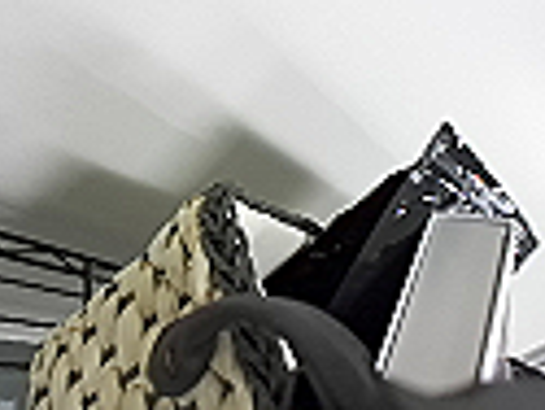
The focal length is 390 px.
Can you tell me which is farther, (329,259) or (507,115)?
(507,115)

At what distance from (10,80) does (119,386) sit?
0.708ft

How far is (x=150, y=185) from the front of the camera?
13.90 inches

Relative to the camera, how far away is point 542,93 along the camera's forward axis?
0.463 m

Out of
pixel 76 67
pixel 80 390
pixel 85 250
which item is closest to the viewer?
pixel 80 390

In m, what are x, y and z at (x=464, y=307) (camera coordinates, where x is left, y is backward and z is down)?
(-0.087, -0.181, 0.047)

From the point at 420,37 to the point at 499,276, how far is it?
0.820 feet

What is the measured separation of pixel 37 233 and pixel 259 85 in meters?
0.241

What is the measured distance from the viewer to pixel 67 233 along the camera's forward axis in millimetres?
356

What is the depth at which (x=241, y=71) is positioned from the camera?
0.314 m

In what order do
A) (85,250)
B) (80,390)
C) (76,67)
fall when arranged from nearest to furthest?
1. (80,390)
2. (76,67)
3. (85,250)

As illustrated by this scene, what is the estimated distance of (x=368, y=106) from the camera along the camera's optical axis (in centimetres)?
38.5

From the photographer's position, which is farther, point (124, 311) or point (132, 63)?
point (132, 63)

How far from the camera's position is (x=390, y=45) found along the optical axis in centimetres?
35.0

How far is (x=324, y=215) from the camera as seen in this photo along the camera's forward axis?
0.474 metres

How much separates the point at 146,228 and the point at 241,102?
0.524 feet

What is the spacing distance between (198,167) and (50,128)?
0.125m

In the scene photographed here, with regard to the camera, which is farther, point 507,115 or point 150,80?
point 507,115

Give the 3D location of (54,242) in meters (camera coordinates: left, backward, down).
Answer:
(0.206, -0.357, 0.035)

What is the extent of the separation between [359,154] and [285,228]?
8.49 inches

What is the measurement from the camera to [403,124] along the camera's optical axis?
1.365 ft

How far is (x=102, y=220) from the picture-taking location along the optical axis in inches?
14.21

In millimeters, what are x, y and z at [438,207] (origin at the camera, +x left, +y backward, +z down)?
(-95, -229, 1)
